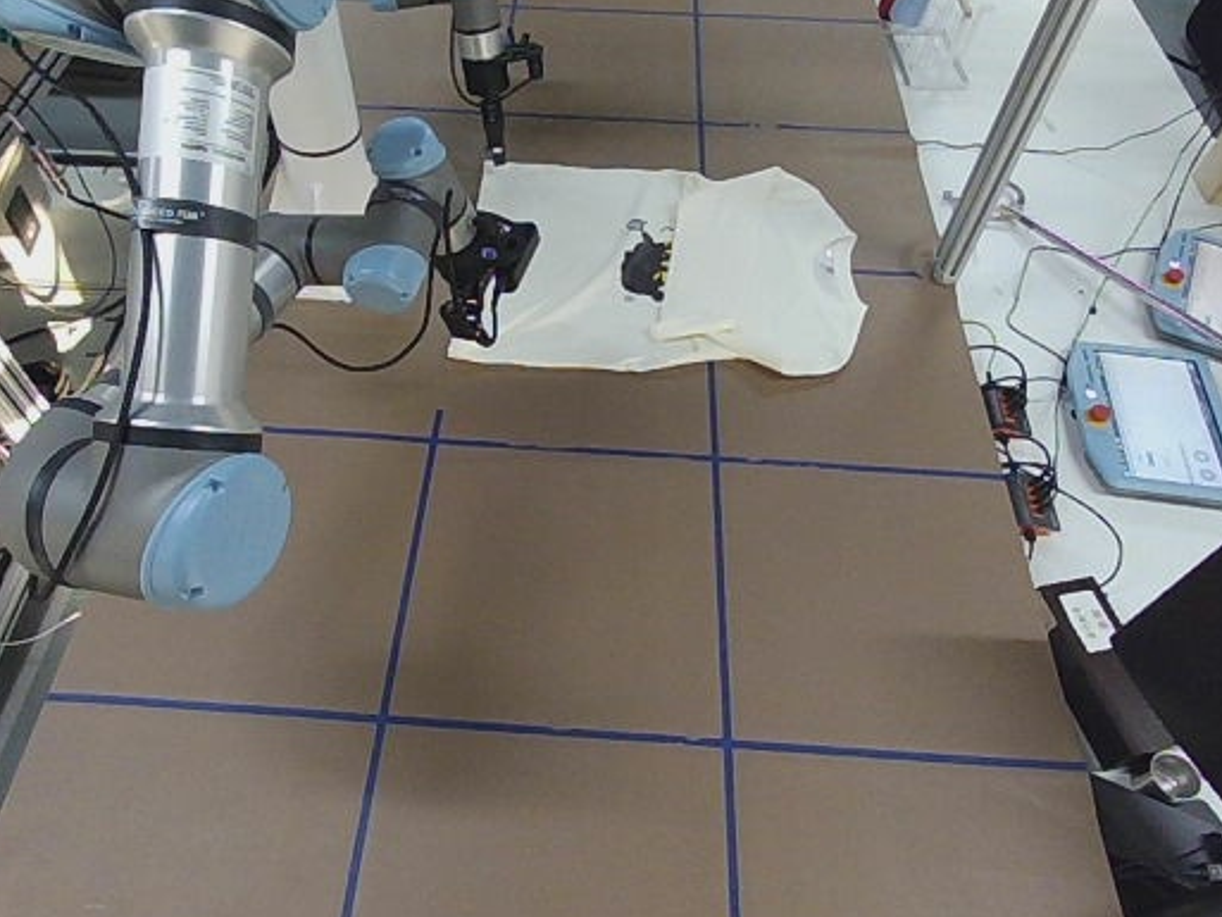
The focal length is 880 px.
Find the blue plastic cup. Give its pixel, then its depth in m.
(911, 1), 1.957 m
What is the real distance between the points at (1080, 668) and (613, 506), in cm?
61.5
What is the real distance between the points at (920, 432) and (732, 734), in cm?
54.6
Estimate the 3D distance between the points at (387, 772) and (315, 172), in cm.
85.7
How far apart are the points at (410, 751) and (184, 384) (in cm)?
54.9
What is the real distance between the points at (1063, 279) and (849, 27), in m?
0.739
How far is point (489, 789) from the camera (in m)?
0.972
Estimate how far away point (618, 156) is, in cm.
163.5
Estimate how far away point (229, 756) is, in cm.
99.3
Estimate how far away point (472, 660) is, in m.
1.060
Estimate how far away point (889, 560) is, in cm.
114.3
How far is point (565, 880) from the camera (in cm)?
92.1
